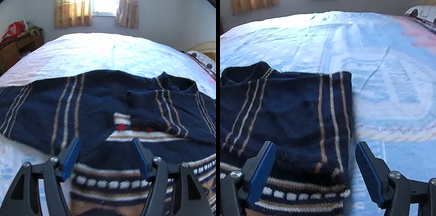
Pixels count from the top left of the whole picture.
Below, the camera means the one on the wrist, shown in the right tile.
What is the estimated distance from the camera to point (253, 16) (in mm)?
1712

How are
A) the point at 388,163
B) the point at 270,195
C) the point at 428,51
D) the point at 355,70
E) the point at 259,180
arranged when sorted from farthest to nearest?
1. the point at 428,51
2. the point at 355,70
3. the point at 388,163
4. the point at 270,195
5. the point at 259,180

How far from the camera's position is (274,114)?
0.706ft

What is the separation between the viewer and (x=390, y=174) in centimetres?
7.5

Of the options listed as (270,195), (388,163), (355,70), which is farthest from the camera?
(355,70)

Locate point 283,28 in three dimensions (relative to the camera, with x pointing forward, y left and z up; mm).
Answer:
(676, 221, 408)

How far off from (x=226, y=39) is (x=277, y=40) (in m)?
0.51

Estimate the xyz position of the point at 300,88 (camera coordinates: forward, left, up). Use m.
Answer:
(0.253, 0.046, 0.033)

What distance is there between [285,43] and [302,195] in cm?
49.6

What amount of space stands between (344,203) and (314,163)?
0.06m

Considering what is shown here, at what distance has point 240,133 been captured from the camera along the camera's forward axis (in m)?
0.19

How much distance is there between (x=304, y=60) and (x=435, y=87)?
1.081 feet

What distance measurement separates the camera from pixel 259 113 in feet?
0.72

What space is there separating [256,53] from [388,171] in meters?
0.53

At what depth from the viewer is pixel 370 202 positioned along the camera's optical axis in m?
0.13

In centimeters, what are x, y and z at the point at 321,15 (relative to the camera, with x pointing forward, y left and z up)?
(94.1, 3.4, 65.6)

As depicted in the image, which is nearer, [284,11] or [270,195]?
[270,195]

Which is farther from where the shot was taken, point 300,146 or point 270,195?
point 300,146

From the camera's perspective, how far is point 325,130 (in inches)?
7.46

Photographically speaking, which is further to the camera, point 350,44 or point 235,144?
point 350,44

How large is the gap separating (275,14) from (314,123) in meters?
2.12

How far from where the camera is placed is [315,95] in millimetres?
239

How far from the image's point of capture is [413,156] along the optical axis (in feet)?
0.56
